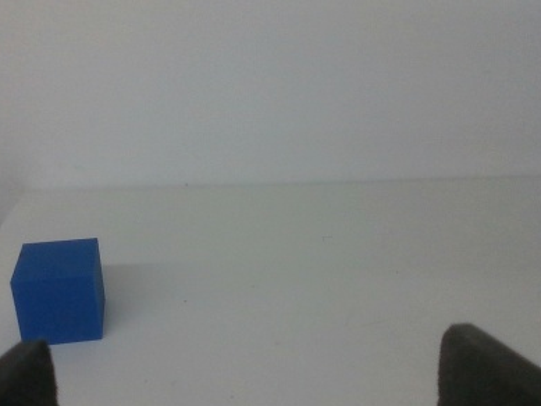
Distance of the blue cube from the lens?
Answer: 0.400m
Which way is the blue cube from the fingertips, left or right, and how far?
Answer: left: 0.114m
